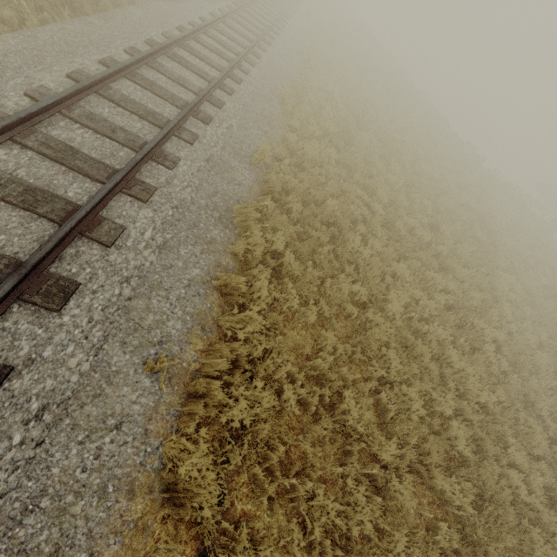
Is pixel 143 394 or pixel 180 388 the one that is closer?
pixel 143 394

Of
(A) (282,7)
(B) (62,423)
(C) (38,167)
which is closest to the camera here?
(B) (62,423)

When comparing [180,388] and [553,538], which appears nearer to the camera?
[180,388]

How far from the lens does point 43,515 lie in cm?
243

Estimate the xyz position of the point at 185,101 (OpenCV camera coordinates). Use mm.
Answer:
(-2223, -4248, 6680)

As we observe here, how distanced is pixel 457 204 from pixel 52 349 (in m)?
17.0

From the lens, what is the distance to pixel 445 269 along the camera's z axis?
928cm

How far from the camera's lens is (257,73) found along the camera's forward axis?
10008 millimetres

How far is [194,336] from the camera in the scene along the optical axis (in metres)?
4.00

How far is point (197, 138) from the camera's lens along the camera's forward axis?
619cm

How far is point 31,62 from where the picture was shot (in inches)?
209

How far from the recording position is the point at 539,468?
6258mm

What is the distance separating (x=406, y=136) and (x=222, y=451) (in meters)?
17.9

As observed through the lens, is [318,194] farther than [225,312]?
Yes

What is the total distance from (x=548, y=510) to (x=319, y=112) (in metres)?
13.5

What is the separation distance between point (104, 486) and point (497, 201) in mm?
23179

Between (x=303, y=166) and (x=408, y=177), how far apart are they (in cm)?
593

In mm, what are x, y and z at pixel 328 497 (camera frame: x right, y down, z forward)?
(669, 2926, 3723)

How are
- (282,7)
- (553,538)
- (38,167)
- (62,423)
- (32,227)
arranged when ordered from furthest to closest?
(282,7) > (553,538) > (38,167) > (32,227) > (62,423)

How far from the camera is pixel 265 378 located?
173 inches

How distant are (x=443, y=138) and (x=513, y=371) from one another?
18.5 m

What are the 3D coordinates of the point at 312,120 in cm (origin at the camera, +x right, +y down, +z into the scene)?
(123, -580, 1023)

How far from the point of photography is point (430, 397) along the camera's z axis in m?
6.21
